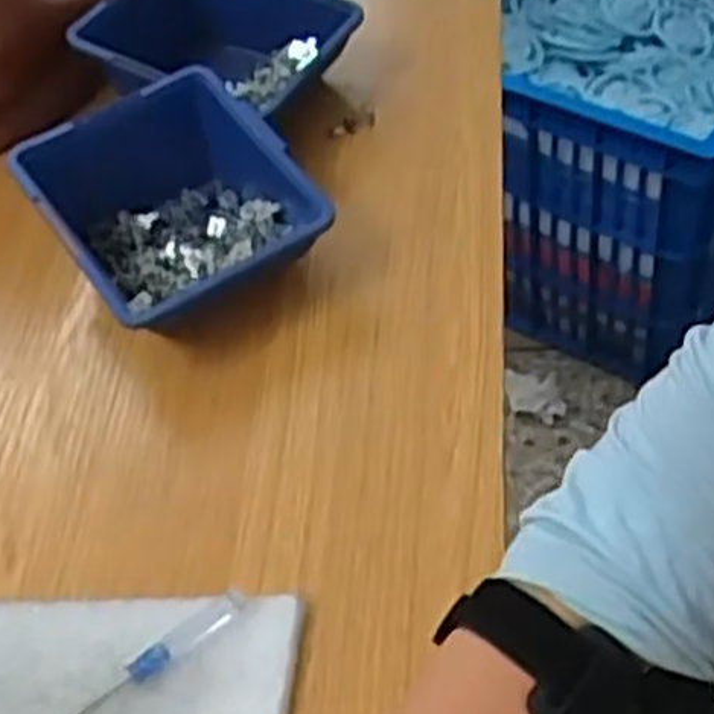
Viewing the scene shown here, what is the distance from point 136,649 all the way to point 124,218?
0.860ft

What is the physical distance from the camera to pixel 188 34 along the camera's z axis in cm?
71.1

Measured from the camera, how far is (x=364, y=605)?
1.539 feet

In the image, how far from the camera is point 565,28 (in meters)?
1.574

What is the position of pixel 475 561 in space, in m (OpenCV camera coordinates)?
(0.051, 0.087, 0.471)

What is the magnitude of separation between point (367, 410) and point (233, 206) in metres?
0.168

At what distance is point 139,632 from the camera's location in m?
0.470

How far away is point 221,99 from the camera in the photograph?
2.012 ft

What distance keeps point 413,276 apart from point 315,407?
4.04 inches

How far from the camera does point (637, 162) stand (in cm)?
112.2

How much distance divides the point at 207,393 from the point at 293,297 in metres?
0.073

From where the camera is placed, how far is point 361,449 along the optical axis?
1.709 feet

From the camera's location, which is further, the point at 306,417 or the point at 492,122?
the point at 492,122

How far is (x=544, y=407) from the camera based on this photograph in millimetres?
1346

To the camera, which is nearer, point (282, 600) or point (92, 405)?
point (282, 600)

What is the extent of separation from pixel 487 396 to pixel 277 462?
0.341 ft

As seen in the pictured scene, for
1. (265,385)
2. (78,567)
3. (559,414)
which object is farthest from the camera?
(559,414)

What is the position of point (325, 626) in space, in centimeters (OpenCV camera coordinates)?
(-1.3, 11.2, 46.7)

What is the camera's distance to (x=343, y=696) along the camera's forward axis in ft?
1.477

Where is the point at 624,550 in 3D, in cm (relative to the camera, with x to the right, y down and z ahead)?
(8.7, 6.3, 35.5)

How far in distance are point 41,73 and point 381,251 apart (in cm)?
23.1

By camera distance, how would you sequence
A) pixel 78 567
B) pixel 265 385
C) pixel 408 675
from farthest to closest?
pixel 265 385 > pixel 78 567 > pixel 408 675

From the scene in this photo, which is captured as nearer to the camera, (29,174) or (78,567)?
(78,567)
